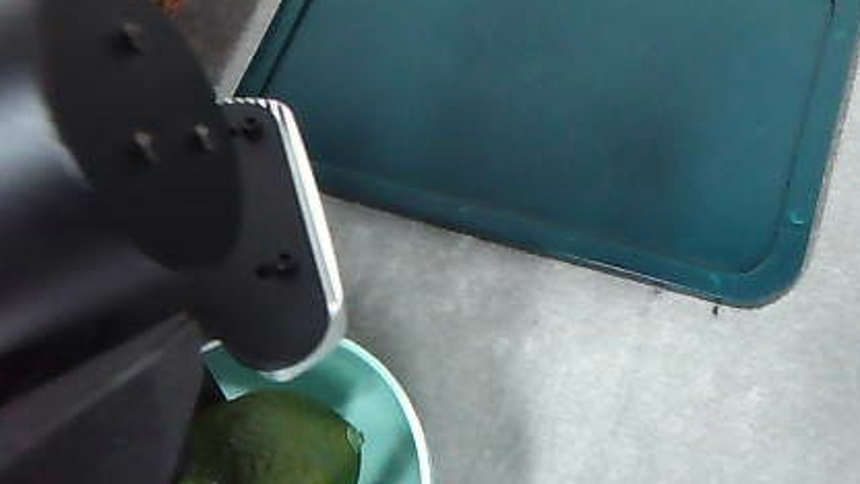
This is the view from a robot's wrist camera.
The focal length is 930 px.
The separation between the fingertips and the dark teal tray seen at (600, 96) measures 292 millimetres.
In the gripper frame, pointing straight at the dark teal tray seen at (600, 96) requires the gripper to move down.
